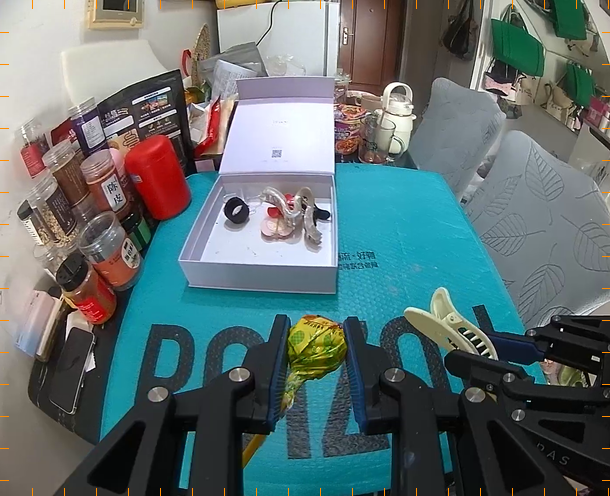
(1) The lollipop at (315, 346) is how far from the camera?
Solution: 10 centimeters
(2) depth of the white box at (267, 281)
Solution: 36 centimeters
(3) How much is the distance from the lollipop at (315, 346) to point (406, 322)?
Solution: 28 centimeters
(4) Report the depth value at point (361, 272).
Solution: 40 centimeters
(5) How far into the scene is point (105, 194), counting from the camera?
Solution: 34 centimeters
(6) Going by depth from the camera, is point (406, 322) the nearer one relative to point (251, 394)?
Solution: no
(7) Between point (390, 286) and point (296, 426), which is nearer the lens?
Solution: point (296, 426)
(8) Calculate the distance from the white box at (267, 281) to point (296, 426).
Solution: 19 centimeters
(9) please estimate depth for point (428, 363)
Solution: 30 centimeters
